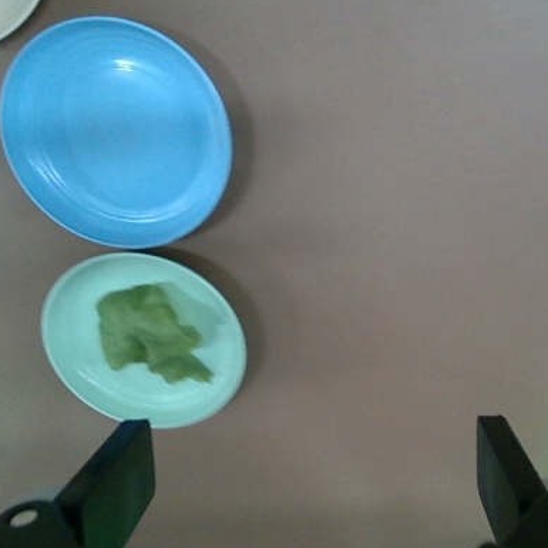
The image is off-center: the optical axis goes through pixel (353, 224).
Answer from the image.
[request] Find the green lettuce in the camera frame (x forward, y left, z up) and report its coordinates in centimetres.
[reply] (51.7, 19.8, -9.9)
